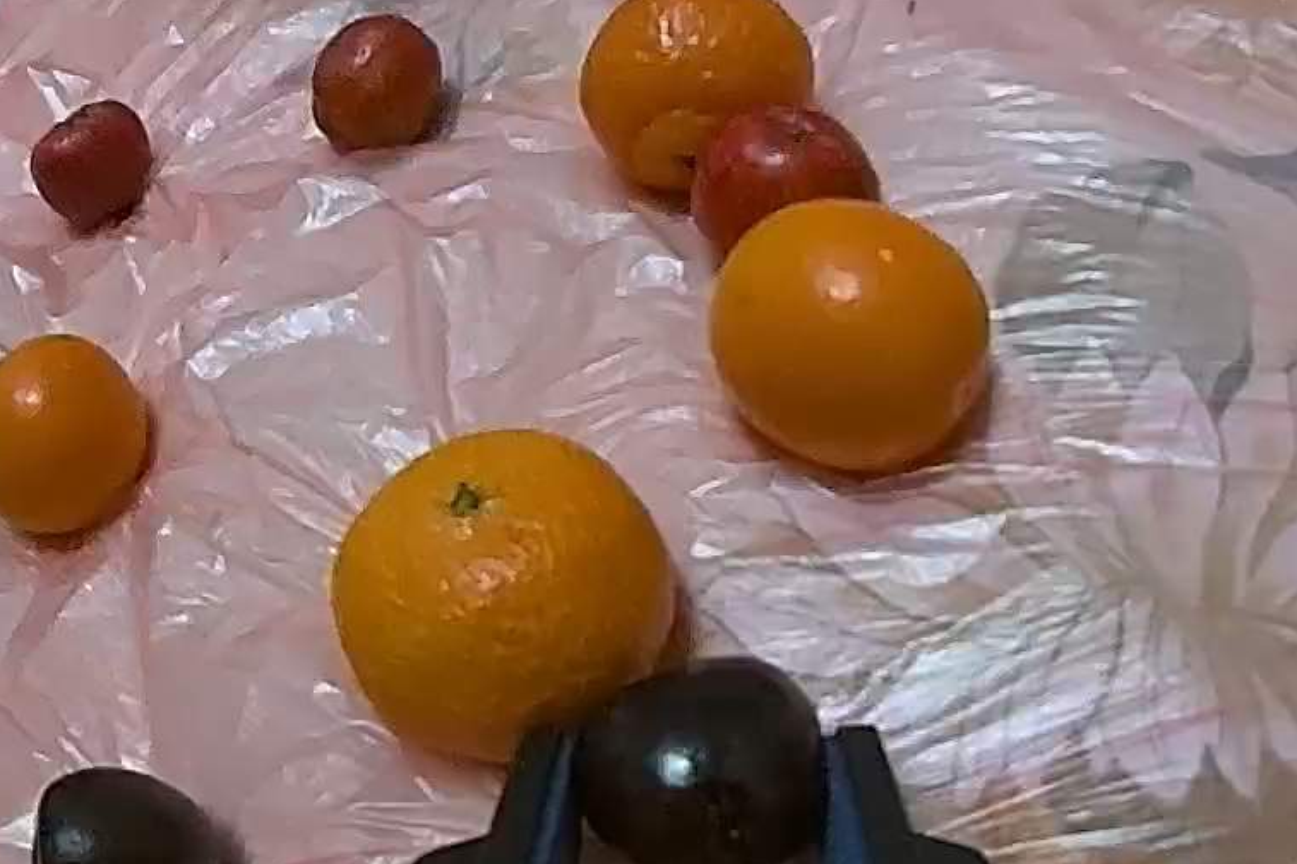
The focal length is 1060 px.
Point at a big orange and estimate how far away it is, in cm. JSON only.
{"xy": [499, 588], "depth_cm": 12.1}
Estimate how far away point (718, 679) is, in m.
0.116
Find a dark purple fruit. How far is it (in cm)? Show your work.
Location: (705, 772)
Edge pixels: (583, 783), (823, 773)
Apparent span = √((823 − 583)² + (783 − 773)²) = 240 px
True span ≈ 2.6 cm
Distance = focal length × true span / apparent span = 1060 × 2.6 / 240 = 11.5 cm
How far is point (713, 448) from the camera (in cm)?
15.9
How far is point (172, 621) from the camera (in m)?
0.156
